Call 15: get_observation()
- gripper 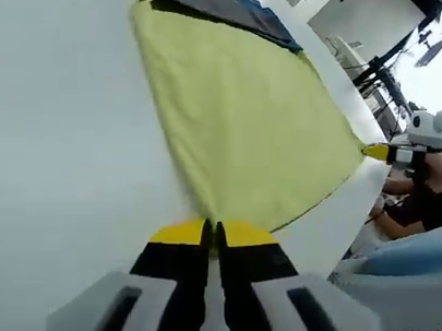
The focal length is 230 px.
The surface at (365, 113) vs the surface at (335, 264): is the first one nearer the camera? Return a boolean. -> false
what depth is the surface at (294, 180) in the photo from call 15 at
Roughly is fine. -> 206 millimeters
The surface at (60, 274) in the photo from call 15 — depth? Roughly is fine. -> 76 millimeters
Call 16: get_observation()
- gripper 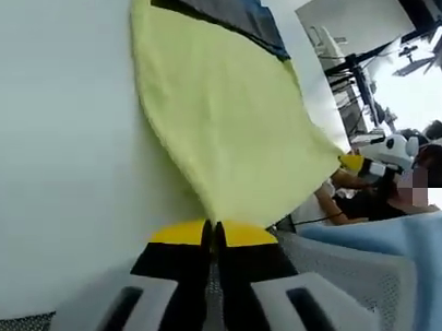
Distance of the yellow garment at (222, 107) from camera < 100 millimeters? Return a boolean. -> false
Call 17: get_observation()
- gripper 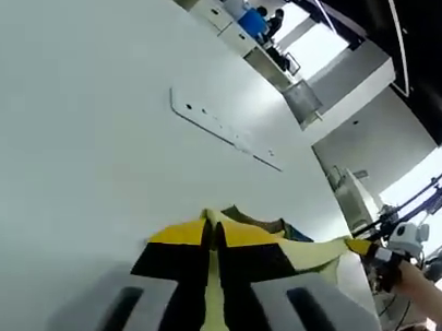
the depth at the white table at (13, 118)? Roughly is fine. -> 117 millimeters
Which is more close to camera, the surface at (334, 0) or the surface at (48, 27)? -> the surface at (48, 27)
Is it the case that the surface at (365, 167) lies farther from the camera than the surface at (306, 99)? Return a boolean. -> true
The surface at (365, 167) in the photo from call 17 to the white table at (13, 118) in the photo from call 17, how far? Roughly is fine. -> 5174 millimeters
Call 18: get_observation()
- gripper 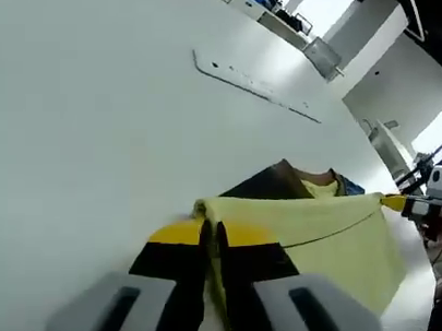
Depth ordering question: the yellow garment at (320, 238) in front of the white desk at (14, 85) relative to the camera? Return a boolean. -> false
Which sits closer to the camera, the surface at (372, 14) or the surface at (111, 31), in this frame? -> the surface at (111, 31)
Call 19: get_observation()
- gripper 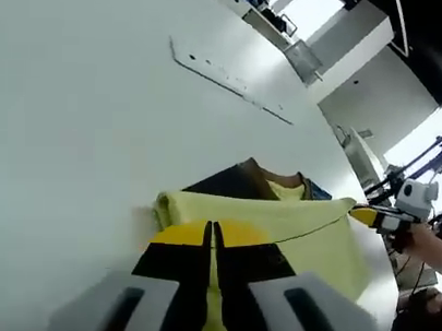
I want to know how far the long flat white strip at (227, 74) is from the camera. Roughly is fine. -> 346 millimeters
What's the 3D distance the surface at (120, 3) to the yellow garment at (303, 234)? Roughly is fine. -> 366 millimeters
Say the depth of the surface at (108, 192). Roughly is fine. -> 127 millimeters
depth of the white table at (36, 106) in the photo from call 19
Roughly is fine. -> 109 millimeters
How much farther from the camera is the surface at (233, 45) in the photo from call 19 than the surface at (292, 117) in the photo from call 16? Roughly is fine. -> 136 millimeters
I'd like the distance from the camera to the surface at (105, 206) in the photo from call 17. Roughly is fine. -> 156 millimeters
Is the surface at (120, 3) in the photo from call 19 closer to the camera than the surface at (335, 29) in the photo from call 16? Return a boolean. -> true
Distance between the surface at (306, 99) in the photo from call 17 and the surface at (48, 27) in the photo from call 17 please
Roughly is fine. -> 2885 millimeters
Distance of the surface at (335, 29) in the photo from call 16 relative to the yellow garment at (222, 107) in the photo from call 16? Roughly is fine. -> 5174 millimeters
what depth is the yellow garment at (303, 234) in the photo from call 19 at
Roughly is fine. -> 225 millimeters
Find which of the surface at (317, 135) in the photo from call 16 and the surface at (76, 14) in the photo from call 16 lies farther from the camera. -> the surface at (317, 135) in the photo from call 16
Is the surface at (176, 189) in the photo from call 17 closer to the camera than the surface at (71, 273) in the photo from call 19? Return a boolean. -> false
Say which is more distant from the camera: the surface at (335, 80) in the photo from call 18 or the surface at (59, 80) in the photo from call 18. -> the surface at (335, 80) in the photo from call 18
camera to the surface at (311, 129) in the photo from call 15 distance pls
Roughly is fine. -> 275 millimeters
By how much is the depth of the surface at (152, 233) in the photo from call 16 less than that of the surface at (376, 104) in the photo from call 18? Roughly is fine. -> 3777 millimeters
